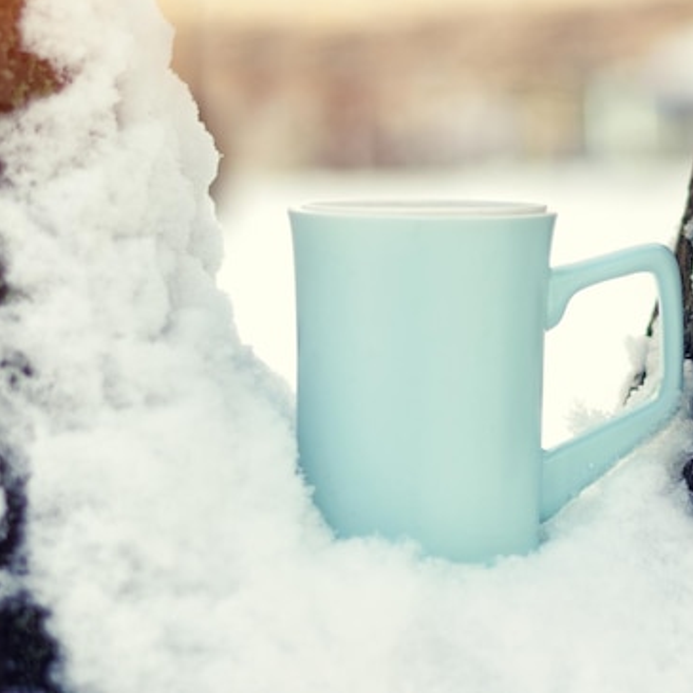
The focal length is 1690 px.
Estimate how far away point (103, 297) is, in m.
0.489
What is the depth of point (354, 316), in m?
0.510
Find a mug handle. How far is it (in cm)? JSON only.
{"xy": [638, 418], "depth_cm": 54.6}
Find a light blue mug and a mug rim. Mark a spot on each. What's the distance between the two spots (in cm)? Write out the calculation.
Light blue mug: at (450, 369), depth ~ 51.0 cm
Mug rim: at (424, 207), depth ~ 54.5 cm
Offset across the image ~ 5.1 cm
Depth offset = 54.5 - 51.0 = 3.5 cm
Total distance = sqrt(offset across the image**2 + depth offset**2) = sqrt(5.1**2 + 3.5**2) = 6.2 cm
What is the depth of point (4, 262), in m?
0.478
